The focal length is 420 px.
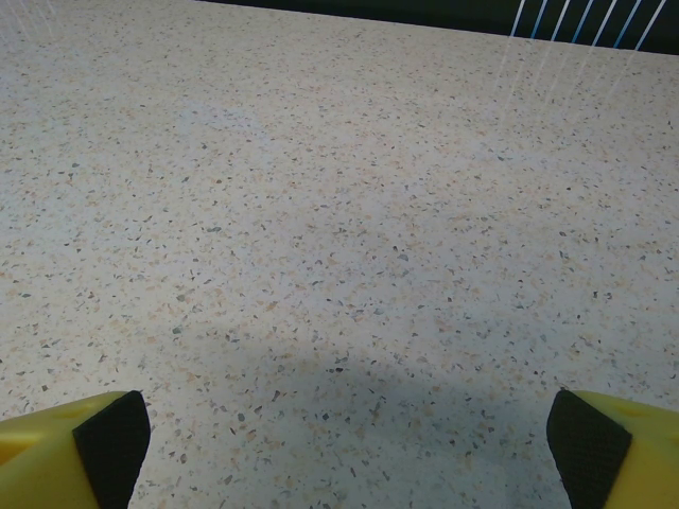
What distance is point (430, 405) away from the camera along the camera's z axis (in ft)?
0.548

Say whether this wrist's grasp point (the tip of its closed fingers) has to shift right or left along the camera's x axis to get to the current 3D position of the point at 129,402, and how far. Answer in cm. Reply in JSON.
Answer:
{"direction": "left", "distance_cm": 4.6}

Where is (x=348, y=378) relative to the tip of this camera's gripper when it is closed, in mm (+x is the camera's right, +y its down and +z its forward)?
(2, 15, 81)

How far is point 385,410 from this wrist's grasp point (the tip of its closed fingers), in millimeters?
78

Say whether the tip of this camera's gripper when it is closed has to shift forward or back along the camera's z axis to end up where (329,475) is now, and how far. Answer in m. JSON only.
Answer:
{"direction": "forward", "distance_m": 0.057}

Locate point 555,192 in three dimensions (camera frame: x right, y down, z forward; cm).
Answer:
(12.8, -4.0, 24.7)

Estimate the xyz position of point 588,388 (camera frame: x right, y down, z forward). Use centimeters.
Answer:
(10.4, 5.4, 17.2)

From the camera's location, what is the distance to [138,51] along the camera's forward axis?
13.58 inches

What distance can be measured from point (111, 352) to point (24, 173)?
0.485 ft

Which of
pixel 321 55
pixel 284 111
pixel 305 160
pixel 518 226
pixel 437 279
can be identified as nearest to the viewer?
pixel 437 279

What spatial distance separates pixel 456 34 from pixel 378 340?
0.323 meters

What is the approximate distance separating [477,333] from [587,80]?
0.267 m

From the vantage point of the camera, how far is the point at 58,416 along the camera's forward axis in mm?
78

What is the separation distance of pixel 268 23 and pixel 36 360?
1.112 ft

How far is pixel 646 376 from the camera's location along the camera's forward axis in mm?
176

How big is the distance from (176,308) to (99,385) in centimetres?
4.4

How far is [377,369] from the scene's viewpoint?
0.176m

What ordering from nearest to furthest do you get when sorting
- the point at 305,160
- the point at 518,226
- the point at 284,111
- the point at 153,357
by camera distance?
the point at 153,357
the point at 518,226
the point at 305,160
the point at 284,111

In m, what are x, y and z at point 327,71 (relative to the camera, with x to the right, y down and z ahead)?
(-0.011, -0.149, 0.329)

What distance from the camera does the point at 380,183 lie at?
248 mm

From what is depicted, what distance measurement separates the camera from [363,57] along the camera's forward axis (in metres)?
0.345

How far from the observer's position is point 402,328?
7.42 inches

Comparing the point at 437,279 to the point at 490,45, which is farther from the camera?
the point at 490,45

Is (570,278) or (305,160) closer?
(570,278)

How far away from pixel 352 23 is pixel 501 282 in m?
0.302

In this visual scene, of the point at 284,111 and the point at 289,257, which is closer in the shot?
the point at 289,257

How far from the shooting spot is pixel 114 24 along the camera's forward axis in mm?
375
